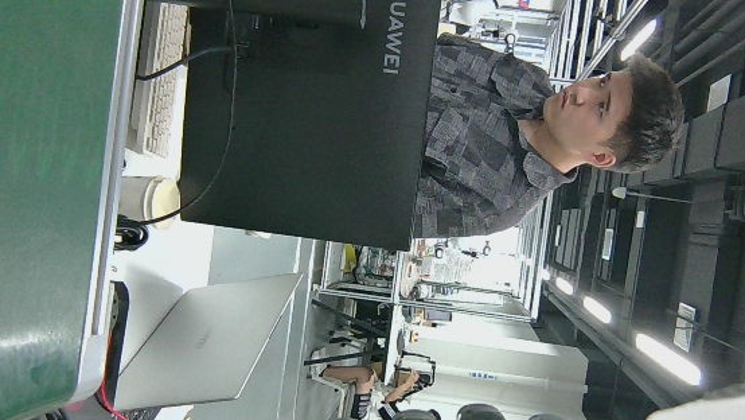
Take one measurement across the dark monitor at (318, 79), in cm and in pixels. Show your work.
True size ~ 31.3 cm
Edges: (190, 64), (427, 93)
Apparent size = sqrt((427 - 190)**2 + (93 - 64)**2) = 239 px
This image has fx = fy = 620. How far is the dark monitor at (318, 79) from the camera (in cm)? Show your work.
Depth = focal length * true size / apparent size = 620 * 31.3 / 239 = 81.2 cm
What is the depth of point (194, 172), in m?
0.823
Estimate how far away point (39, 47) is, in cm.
29.4
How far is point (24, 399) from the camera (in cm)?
32.0
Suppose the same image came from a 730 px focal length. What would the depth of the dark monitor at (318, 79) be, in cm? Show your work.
Depth = focal length * true size / apparent size = 730 * 31.3 / 239 = 95.6 cm
